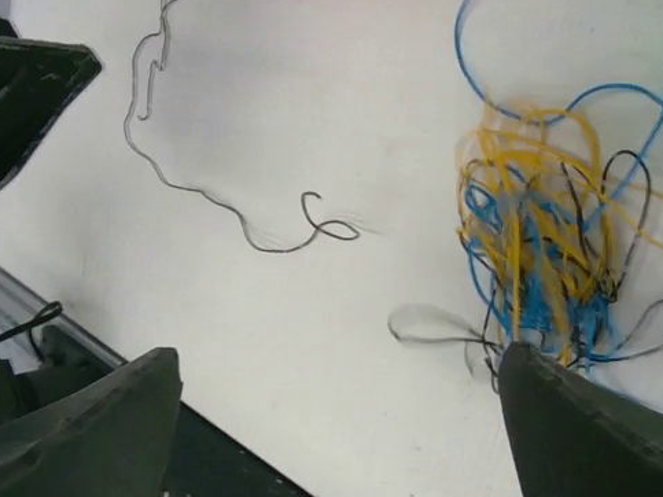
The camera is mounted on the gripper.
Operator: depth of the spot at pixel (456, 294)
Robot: The depth is 31.4 cm.
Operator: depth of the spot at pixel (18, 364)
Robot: The depth is 65.4 cm.
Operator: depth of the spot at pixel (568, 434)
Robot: The depth is 9.8 cm.
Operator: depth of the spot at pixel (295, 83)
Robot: The depth is 38.7 cm.
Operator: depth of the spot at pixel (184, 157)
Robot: The depth is 46.2 cm.
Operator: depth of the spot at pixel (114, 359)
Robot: The depth is 53.5 cm.
